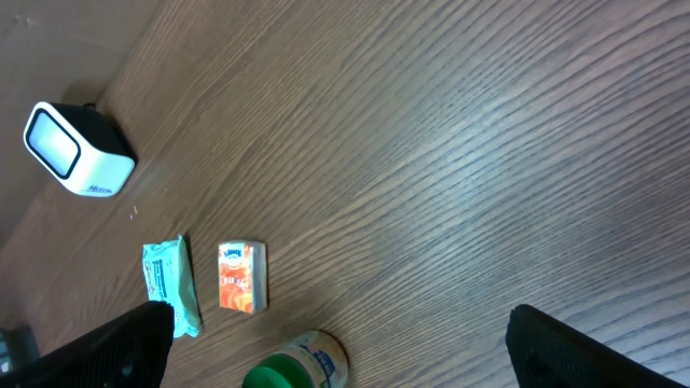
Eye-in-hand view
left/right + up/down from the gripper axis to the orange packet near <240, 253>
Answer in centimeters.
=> left 11.2 cm and down 14.8 cm
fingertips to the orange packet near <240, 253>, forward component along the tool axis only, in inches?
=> about 9.7 in
